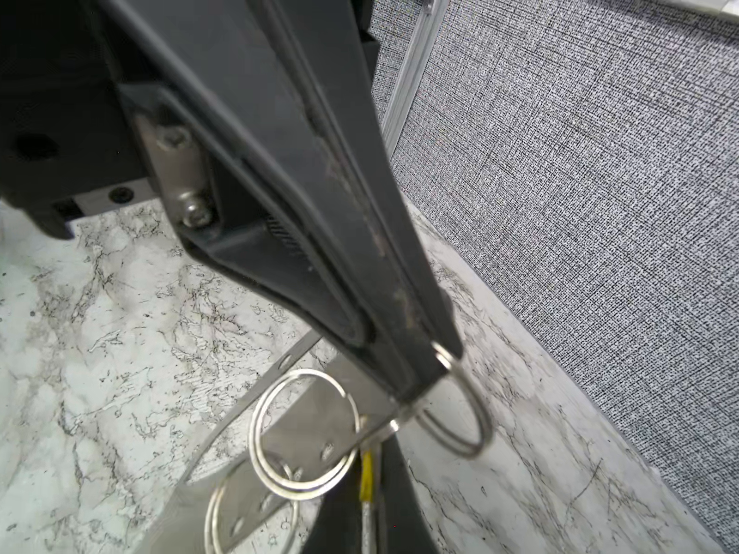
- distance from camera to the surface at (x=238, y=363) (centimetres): 36
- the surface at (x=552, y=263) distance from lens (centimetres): 57
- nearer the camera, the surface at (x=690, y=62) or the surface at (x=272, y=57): surface at (x=272, y=57)
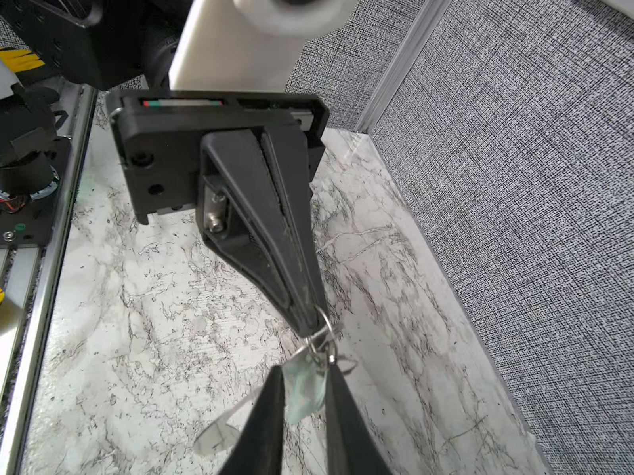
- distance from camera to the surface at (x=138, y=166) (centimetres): 10
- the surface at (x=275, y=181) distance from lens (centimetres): 11
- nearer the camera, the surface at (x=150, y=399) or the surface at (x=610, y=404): surface at (x=150, y=399)
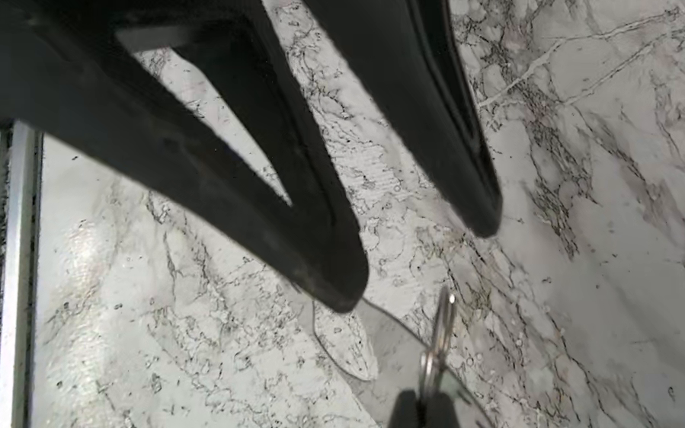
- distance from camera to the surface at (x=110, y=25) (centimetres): 8
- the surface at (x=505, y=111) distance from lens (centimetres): 45
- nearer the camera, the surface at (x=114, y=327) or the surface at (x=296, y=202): surface at (x=296, y=202)
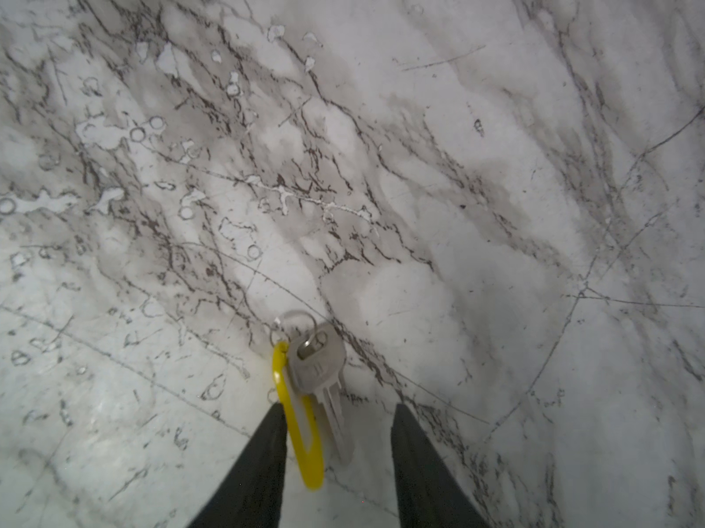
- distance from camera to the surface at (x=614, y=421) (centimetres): 17
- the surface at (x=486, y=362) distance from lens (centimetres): 15
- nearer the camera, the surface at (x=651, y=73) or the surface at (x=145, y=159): surface at (x=145, y=159)
